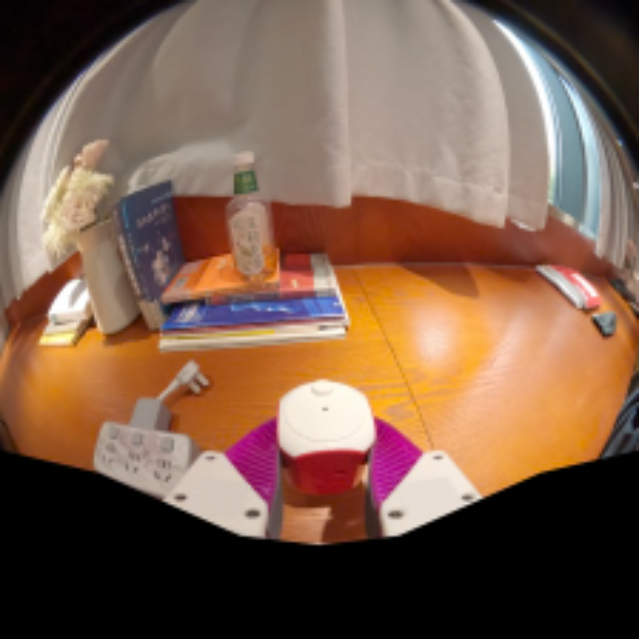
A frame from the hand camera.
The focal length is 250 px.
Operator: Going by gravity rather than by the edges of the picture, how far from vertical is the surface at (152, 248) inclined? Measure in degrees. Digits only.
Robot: 1
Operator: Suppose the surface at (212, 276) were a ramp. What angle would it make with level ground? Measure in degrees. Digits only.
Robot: 2
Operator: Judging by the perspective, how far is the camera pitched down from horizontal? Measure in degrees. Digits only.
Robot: 38
